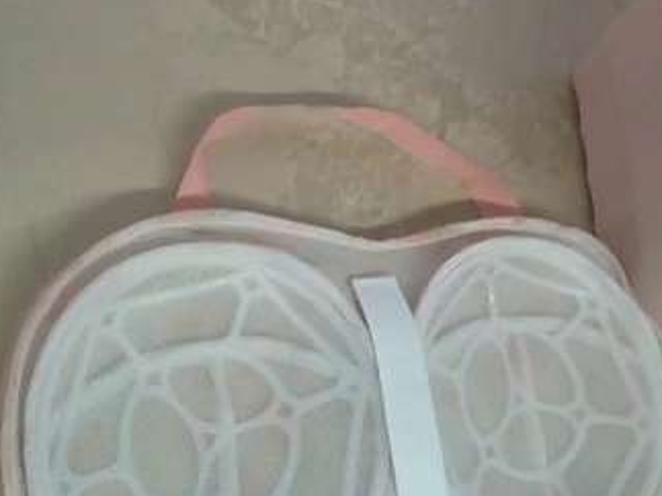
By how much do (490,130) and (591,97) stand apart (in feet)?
0.223

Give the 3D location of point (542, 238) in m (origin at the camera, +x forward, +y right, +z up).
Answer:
(0.407, 0.107, 0.005)

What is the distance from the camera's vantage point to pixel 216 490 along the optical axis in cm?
32.3

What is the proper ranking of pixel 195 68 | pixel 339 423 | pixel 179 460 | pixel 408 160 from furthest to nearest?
pixel 408 160 → pixel 195 68 → pixel 339 423 → pixel 179 460

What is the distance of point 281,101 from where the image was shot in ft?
1.307

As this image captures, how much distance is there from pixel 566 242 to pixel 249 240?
16.6 cm

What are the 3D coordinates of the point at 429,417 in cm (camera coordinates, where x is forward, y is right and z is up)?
(34.2, 4.1, -6.9)

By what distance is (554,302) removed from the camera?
0.403m

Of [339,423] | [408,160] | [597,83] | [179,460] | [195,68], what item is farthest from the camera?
[597,83]

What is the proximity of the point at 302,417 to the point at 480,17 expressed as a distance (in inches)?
10.70

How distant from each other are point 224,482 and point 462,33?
0.288 meters

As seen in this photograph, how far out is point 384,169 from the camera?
0.412 meters

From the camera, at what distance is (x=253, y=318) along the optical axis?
341mm

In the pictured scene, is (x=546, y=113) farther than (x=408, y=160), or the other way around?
(x=546, y=113)

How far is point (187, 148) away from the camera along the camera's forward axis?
369mm

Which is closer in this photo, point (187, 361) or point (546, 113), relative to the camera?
point (187, 361)

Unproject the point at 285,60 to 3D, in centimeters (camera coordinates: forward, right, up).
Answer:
(40.8, -2.3, 9.7)

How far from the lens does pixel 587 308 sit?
405mm

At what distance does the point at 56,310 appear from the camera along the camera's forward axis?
306mm

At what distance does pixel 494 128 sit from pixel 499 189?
0.039 meters

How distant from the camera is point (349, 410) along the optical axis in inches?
13.49

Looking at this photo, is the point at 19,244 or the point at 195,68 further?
the point at 195,68

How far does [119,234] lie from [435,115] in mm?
195
